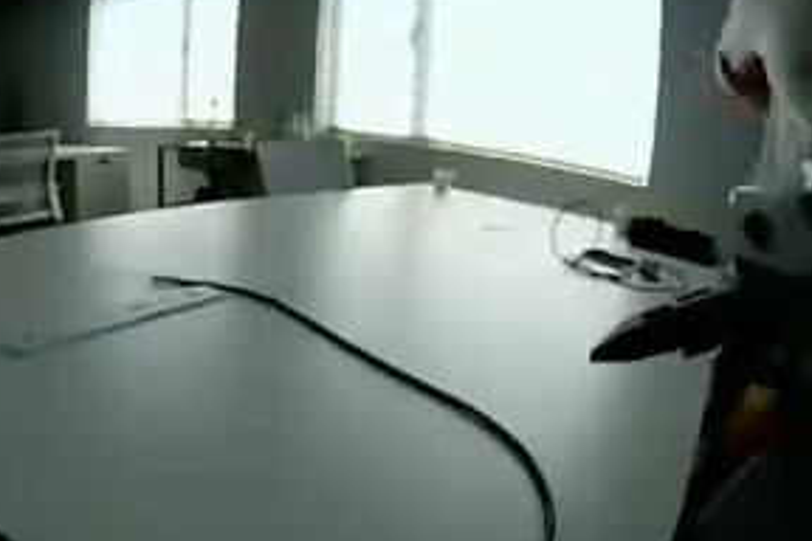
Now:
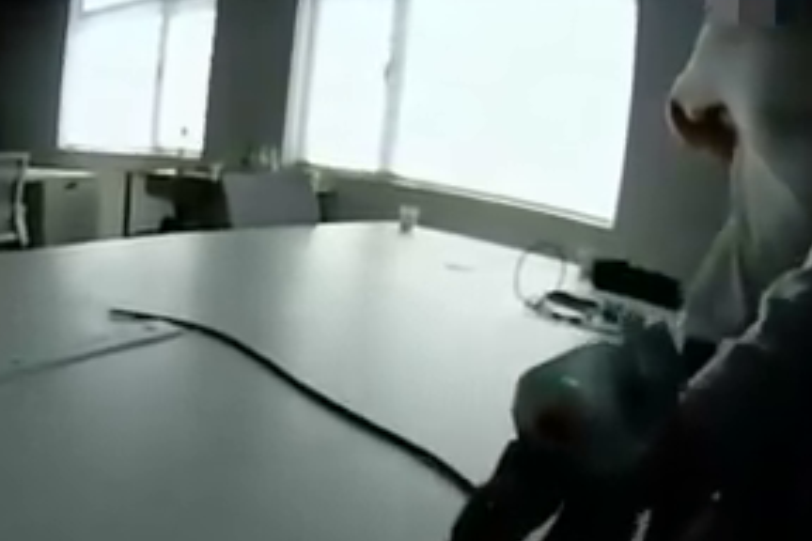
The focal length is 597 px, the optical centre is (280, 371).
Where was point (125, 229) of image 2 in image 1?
[160, 201]
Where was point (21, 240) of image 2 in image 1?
[55, 217]
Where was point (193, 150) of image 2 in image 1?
[224, 121]
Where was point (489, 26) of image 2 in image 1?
out of view
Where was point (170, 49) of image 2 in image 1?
[195, 22]
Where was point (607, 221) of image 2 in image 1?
[641, 179]
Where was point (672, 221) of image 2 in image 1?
[706, 179]
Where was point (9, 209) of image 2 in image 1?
[42, 188]
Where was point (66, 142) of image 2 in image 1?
[95, 119]
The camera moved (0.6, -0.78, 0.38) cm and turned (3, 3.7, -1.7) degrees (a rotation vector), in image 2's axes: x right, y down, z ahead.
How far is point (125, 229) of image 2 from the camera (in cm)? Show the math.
Same point in image 1: (160, 201)
Lens distortion: small
With the camera's turn undone = (160, 201) rotated by (-3, -3.7, 1.7) degrees = (126, 228)
Disparity in x = 126 - 125 = 1 px, too small to triangulate
Depth ~ 370.2 cm
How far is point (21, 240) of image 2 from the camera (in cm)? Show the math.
Same point in image 1: (55, 217)
Lens distortion: too large to triangulate
Depth ~ 327.0 cm
